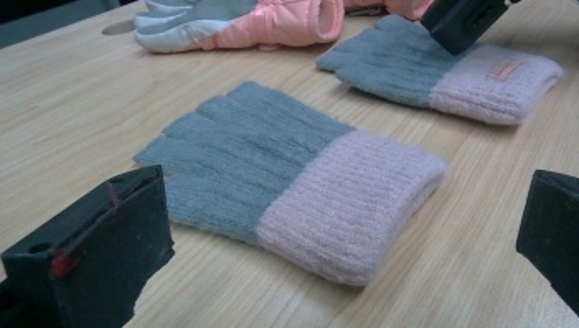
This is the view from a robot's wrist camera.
pixel 327,300 camera depth: 13 centimetres
distance from camera to pixel 208,93: 27 centimetres
distance between pixel 263,27 and pixel 274,46: 2 centimetres
farther from lens, pixel 274,46 or pixel 40,20: pixel 40,20
pixel 93,114 distance from lens: 27 centimetres
depth to pixel 263,27: 30 centimetres
